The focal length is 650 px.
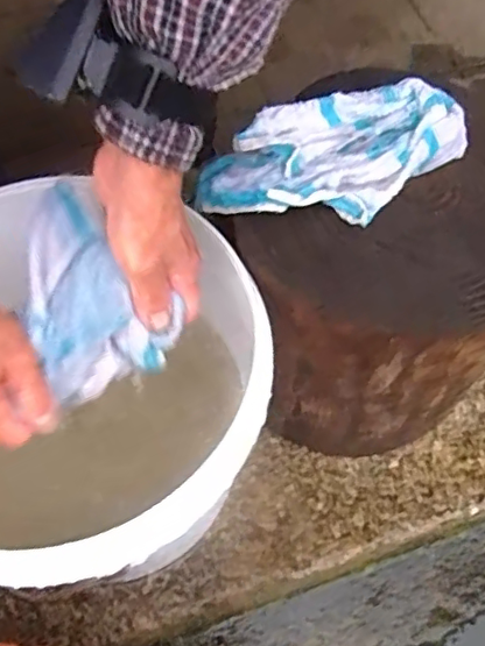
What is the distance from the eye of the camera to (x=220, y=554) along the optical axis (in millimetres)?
604

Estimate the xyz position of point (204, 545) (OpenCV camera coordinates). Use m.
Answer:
(-0.034, 0.203, 0.609)

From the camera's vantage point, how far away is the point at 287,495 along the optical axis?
629 mm

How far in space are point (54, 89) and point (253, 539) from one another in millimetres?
431

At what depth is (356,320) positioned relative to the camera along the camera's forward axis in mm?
442

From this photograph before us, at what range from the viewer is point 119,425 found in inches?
20.98

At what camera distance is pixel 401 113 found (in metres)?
0.48

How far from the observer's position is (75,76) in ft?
1.14

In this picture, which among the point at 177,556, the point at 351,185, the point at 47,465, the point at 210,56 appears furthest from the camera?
the point at 177,556

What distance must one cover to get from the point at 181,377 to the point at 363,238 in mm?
191

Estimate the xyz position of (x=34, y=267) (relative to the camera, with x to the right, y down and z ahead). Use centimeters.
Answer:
(-12.4, -3.4, 39.5)

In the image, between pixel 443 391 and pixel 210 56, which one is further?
pixel 443 391

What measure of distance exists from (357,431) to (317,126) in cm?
27.0

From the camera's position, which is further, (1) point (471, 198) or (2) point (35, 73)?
(1) point (471, 198)

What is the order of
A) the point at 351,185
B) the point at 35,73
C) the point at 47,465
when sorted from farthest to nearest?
the point at 47,465, the point at 351,185, the point at 35,73

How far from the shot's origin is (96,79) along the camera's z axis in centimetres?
34.8

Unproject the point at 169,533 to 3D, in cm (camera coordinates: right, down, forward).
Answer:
(-4.2, 12.4, 39.3)

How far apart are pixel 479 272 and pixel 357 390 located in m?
0.13

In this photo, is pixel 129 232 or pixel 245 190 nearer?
pixel 129 232

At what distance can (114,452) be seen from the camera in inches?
20.51

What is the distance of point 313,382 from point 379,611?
0.30 metres

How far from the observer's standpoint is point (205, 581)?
59.4 centimetres

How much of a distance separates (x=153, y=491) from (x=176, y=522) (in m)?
0.11
